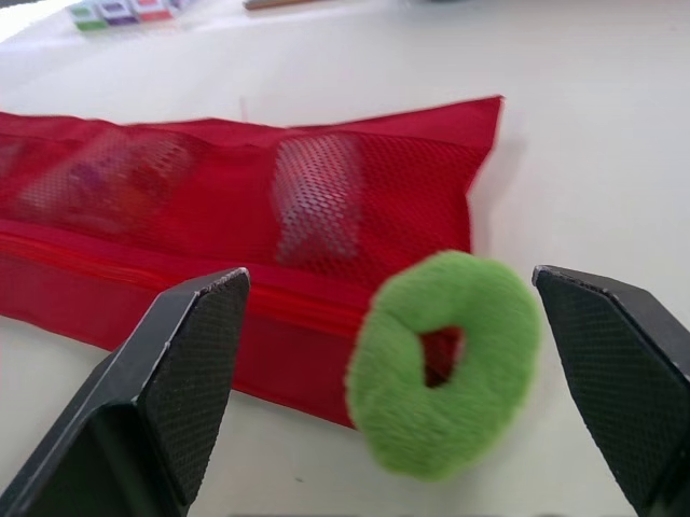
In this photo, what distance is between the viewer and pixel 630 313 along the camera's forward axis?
0.227 feet

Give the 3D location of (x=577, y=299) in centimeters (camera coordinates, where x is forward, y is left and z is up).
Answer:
(8.4, -4.7, -0.8)

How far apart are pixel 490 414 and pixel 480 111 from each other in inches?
7.08

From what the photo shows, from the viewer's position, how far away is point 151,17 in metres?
0.604

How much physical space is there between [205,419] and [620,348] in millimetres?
71

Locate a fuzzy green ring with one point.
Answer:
(445, 361)

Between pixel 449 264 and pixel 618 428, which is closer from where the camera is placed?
pixel 618 428

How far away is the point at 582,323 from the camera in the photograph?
0.268ft

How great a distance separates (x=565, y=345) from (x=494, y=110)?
0.604 ft

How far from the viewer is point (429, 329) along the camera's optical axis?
13.4 centimetres

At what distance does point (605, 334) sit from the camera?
74 mm

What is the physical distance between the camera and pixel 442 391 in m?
0.122

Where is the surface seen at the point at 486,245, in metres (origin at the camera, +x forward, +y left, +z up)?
(0.197, -0.066, 0.008)

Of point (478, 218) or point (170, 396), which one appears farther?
point (478, 218)

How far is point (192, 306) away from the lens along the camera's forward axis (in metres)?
0.072

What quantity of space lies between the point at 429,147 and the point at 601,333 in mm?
158

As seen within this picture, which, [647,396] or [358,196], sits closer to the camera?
[647,396]

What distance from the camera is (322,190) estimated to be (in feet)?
0.679
